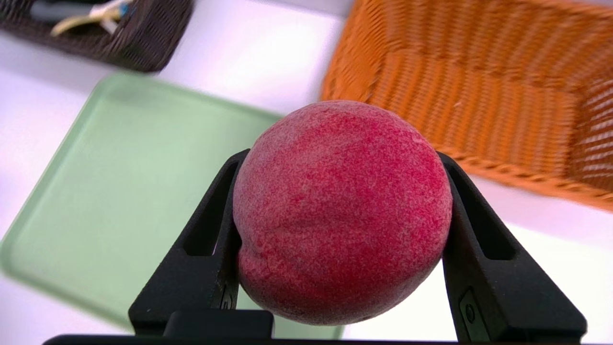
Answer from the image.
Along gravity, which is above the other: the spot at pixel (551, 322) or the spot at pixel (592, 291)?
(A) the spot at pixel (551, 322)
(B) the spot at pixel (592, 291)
(A)
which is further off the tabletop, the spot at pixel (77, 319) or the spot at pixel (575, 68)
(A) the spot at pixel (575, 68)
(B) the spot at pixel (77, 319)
(A)
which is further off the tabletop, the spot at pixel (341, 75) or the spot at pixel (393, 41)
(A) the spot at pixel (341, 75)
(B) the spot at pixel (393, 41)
(A)
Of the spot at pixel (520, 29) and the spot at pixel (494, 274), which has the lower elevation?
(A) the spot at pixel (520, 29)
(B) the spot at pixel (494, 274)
(A)
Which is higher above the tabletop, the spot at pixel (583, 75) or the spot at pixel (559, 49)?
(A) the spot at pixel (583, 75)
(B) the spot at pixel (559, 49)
(B)
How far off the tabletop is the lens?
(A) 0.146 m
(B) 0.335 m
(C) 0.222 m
(B)
